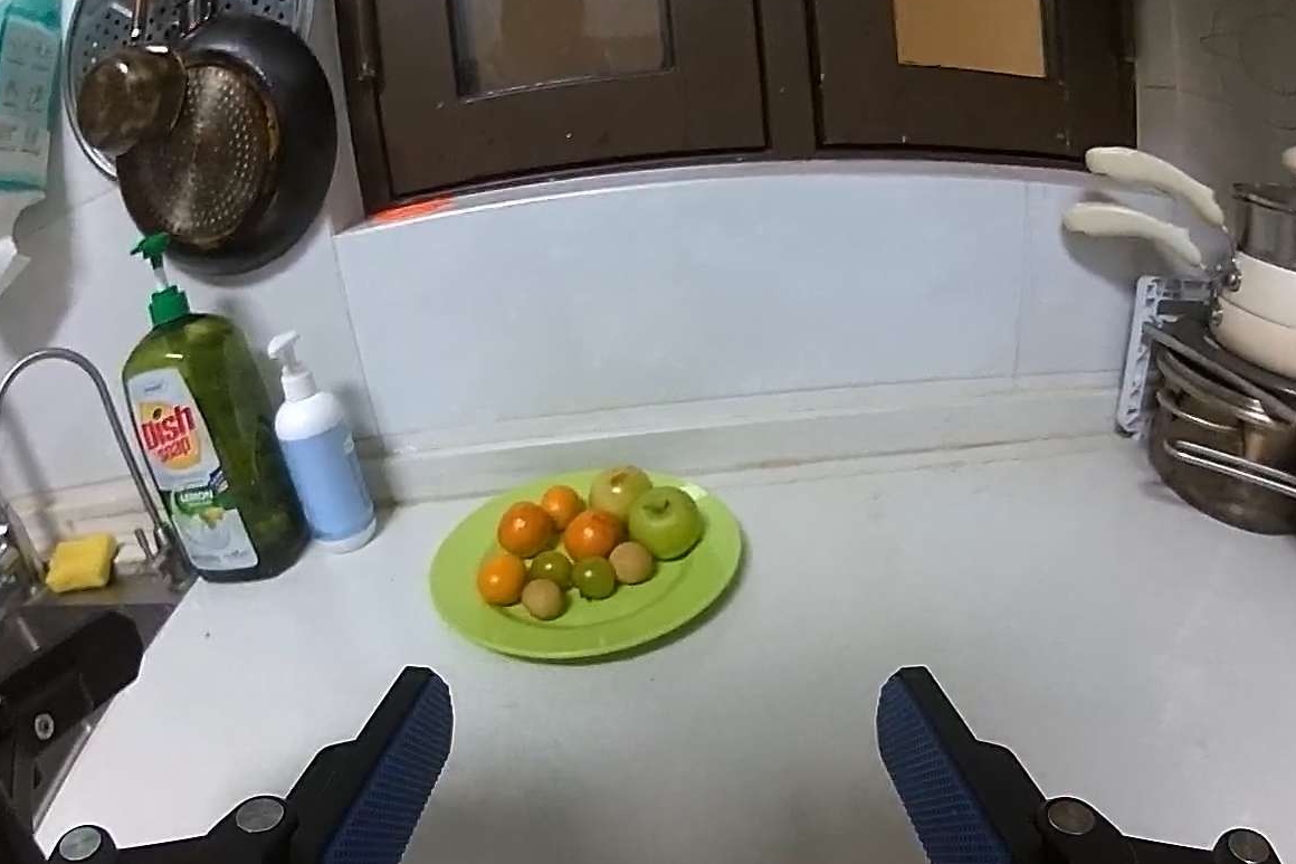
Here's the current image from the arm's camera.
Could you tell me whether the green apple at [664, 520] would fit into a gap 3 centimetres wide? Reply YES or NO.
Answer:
NO
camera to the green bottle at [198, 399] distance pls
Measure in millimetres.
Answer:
~429 millimetres
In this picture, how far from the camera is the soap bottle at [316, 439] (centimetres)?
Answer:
~48.7 centimetres
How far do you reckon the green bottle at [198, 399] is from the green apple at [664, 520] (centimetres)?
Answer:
~36.2 centimetres
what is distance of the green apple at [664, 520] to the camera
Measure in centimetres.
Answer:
~46.3 centimetres
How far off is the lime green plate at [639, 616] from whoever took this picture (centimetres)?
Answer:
~42.4 centimetres
